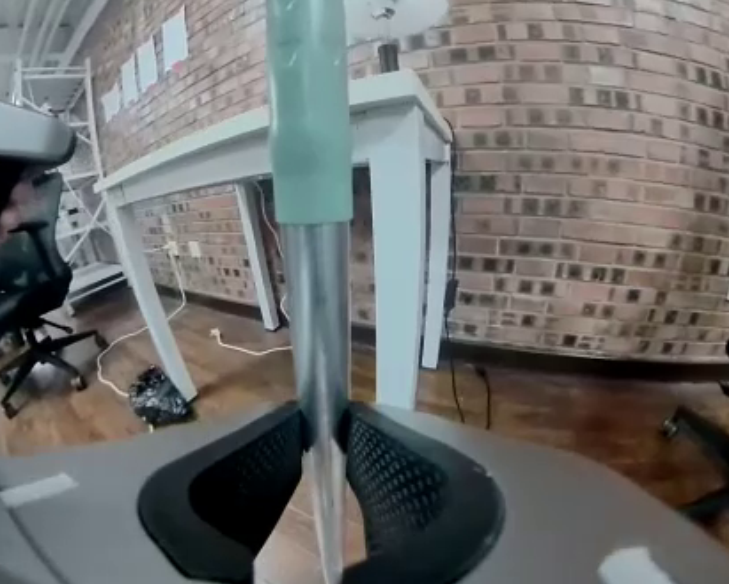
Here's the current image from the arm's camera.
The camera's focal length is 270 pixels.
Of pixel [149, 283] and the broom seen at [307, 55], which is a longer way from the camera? Pixel [149, 283]
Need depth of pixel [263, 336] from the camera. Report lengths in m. 1.177 meters
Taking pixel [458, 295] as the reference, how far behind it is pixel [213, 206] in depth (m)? 0.225 meters
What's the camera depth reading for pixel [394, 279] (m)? 0.301 meters
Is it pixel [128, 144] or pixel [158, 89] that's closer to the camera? Pixel [158, 89]
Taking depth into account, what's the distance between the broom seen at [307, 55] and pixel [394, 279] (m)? 0.247 meters
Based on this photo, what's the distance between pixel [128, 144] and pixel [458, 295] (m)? 2.084 meters
